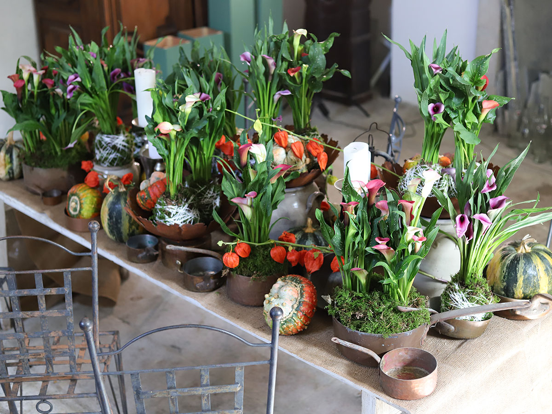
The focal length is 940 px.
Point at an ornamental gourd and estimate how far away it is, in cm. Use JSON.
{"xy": [118, 215], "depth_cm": 258.3}
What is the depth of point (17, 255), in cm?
331.2
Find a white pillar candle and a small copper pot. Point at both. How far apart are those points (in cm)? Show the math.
White pillar candle: at (144, 94), depth ≈ 268.2 cm
Small copper pot: at (402, 370), depth ≈ 206.5 cm
Difference in the image plane ≈ 94.2 cm
Depth difference = 268.2 − 206.5 = 61.7 cm
Distance = √(difference in the image plane² + depth difference²) = √(94.2² + 61.7²) = 112.6 cm
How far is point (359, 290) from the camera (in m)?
2.115
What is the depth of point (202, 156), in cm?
252.2
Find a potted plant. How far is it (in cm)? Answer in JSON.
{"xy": [379, 264], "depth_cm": 202.5}
